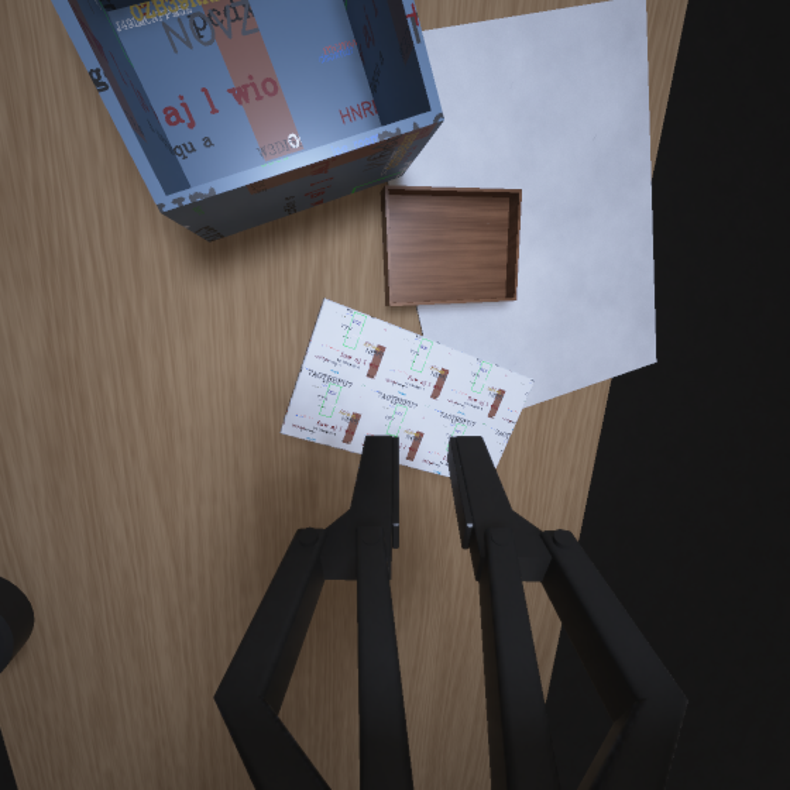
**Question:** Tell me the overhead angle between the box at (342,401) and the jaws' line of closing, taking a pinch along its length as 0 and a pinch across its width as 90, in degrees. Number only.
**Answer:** 21

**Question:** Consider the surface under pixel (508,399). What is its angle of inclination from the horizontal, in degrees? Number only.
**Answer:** 0

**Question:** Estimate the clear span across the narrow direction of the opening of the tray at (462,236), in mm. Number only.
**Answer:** 72

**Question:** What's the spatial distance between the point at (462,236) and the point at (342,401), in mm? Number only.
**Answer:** 149

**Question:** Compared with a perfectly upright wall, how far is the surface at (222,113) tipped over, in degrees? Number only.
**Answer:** 90

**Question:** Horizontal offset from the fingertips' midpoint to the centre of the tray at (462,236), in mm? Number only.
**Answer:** 109

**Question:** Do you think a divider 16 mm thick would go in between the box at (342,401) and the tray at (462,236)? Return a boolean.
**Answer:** false

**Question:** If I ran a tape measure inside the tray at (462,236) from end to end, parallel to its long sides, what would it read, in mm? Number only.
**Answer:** 94

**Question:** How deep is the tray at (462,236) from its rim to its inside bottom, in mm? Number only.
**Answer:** 13

